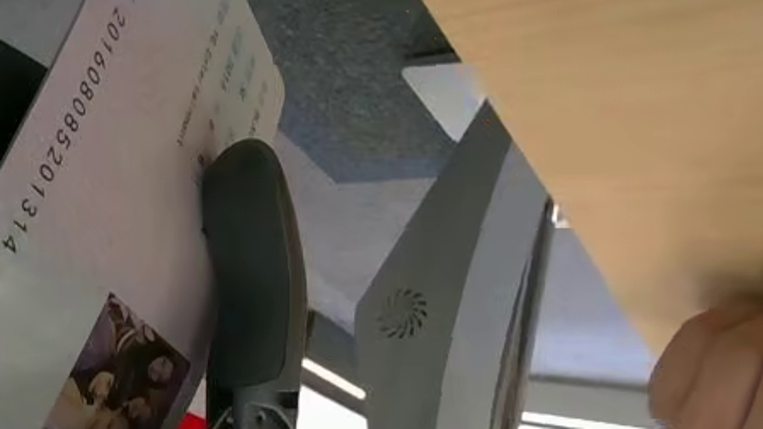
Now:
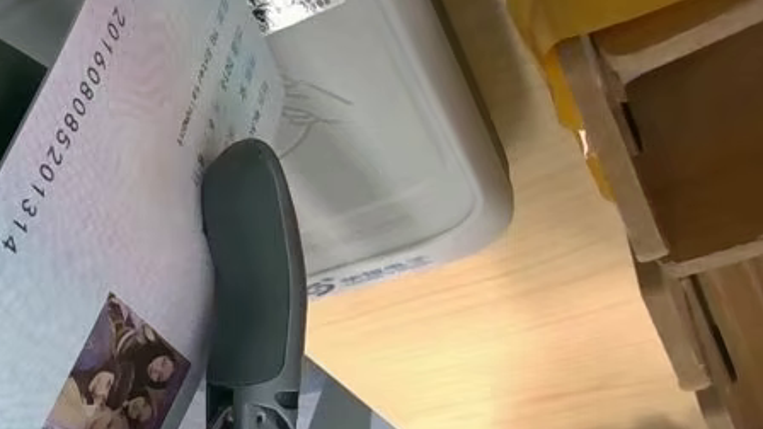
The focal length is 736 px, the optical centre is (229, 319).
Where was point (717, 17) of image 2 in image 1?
out of view
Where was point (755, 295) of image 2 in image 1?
out of view
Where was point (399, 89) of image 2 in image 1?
out of view
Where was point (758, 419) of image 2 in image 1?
out of view
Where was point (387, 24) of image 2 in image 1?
out of view
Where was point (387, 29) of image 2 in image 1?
out of view
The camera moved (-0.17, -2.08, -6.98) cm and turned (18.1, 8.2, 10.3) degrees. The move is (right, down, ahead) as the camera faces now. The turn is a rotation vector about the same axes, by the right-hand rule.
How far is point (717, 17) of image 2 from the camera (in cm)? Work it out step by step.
In image 1: out of view, so can't triangulate
Depth ≈ 8.4 cm
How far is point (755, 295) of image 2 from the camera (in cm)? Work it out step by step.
In image 1: out of view, so can't triangulate
Depth ≈ 15.1 cm
